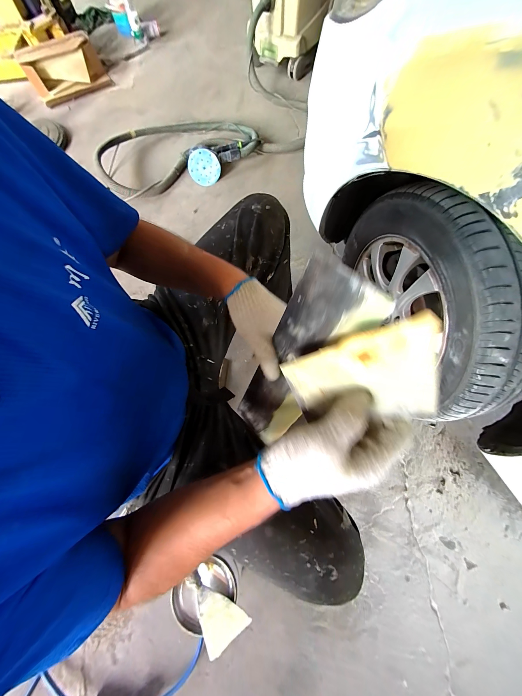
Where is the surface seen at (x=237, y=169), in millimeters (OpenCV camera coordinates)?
(-121, -927, 1228)

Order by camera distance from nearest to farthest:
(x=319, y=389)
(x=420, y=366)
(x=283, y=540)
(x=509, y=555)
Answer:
1. (x=420, y=366)
2. (x=319, y=389)
3. (x=283, y=540)
4. (x=509, y=555)

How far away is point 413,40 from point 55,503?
0.667 meters

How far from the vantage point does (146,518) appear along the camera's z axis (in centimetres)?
27.8

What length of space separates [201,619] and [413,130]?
1.007 meters

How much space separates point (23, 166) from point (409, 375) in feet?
1.096

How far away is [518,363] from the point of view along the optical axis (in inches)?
14.95

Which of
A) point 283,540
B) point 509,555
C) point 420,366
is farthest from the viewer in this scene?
point 509,555

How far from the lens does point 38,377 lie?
0.565 feet

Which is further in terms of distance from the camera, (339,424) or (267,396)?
(267,396)

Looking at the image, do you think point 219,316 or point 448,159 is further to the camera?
point 219,316

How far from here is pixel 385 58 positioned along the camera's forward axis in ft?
1.196

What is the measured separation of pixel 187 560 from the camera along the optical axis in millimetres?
243

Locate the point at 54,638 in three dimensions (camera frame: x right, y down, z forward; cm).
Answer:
(-16.3, 23.0, 18.7)

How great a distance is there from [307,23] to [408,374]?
208.0 cm

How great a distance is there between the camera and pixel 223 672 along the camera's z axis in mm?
631

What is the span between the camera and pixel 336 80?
20.17 inches

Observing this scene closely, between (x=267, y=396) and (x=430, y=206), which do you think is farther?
(x=430, y=206)

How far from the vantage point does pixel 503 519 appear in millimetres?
723

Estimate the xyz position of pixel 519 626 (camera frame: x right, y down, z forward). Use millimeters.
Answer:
(753, 809, 687)

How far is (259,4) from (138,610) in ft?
8.508

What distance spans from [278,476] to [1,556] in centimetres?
18.9

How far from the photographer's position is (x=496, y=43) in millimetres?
253
